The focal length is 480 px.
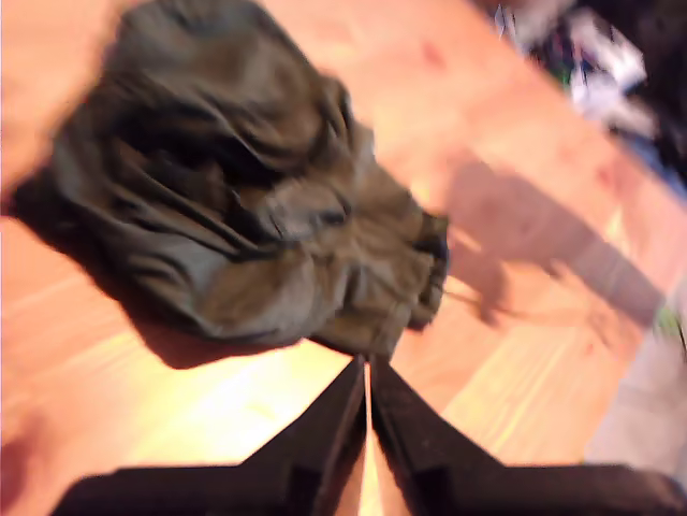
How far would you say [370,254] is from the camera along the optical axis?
0.337 m

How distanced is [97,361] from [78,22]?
10.46 inches

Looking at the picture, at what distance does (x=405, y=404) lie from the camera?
0.327 feet

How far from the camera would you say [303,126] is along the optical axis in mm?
367

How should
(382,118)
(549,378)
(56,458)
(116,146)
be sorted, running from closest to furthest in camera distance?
1. (56,458)
2. (116,146)
3. (549,378)
4. (382,118)

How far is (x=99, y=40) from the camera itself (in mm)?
354

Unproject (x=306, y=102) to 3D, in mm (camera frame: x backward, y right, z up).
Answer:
(-391, -39, 133)

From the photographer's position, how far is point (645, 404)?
1.250ft

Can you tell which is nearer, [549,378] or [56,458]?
[56,458]

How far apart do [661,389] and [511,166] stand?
0.237 m

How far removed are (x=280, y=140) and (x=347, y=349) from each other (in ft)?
0.496

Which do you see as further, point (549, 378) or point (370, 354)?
point (549, 378)

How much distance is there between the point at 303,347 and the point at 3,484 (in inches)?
5.92

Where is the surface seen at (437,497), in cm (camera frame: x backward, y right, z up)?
(-6.0, 1.0, -2.8)

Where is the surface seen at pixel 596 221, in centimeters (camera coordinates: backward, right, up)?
(-49.1, 24.2, 4.6)

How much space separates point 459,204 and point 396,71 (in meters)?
0.171

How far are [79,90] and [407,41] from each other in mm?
347

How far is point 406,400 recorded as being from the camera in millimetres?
102

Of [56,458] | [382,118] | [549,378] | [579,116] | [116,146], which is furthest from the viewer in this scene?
[579,116]

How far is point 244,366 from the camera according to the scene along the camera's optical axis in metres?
0.268

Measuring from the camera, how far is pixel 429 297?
1.086 feet

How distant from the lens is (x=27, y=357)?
0.228m

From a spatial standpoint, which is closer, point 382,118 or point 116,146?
point 116,146
